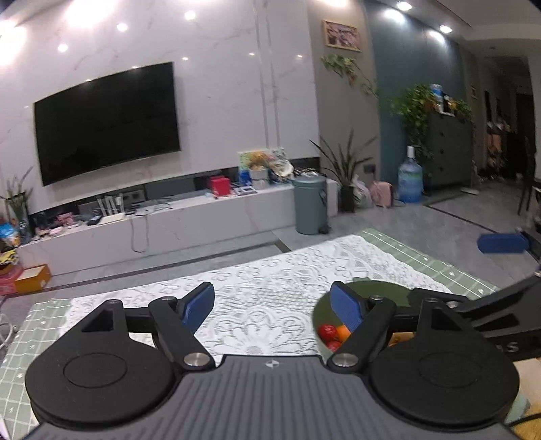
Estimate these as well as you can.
Between the surface at (94, 92) and the surface at (249, 70), the one closer to the camera is the surface at (94, 92).
The depth of the surface at (96, 400) is 4 cm.
As for the surface at (471, 196) and the surface at (374, 233), the farther away is the surface at (471, 196).
The image puts the surface at (279, 326) at a depth of 45 cm.
The range from the camera to the surface at (130, 184) is 173 cm.
